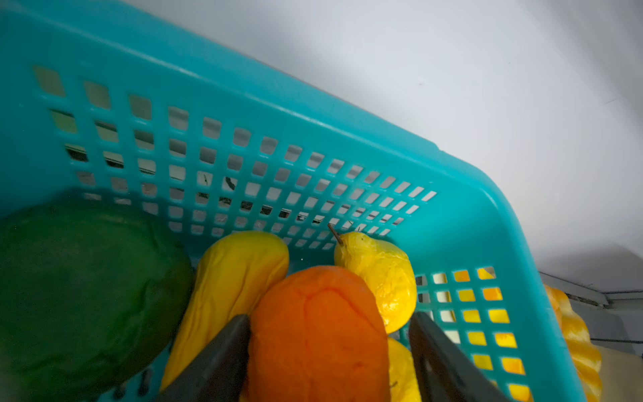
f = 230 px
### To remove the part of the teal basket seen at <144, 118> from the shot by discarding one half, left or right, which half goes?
Left.

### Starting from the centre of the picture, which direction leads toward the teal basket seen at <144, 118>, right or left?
Left.

